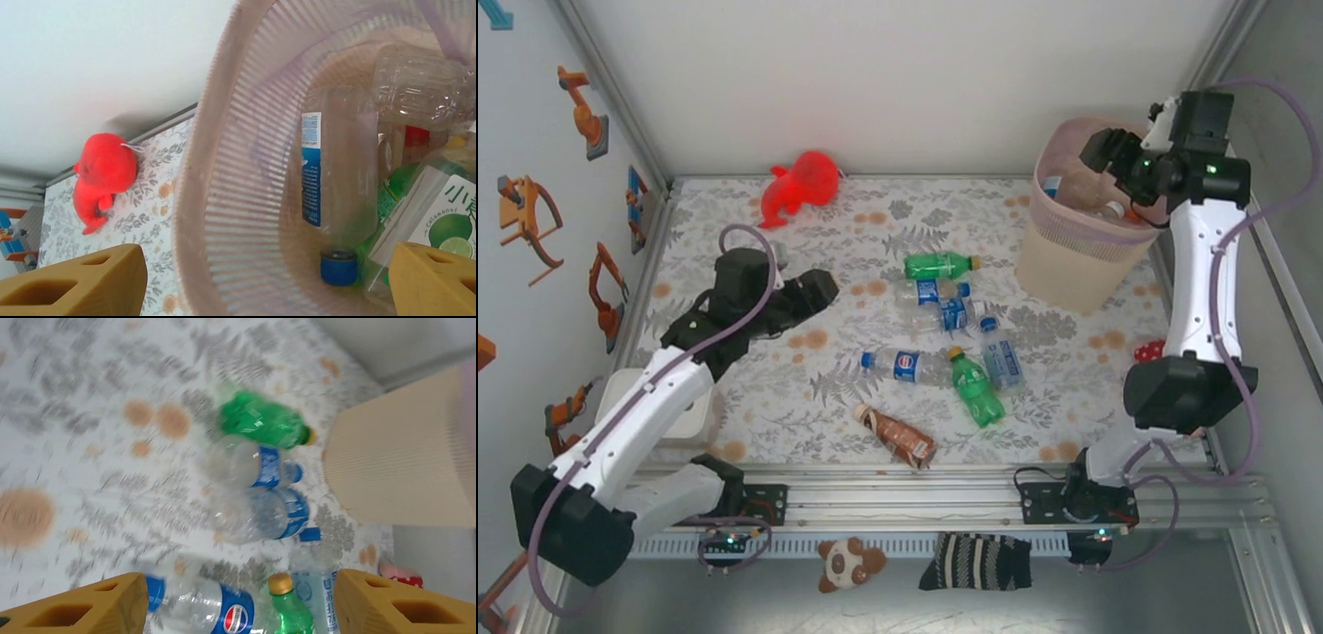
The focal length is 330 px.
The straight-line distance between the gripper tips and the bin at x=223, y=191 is 124 millimetres.
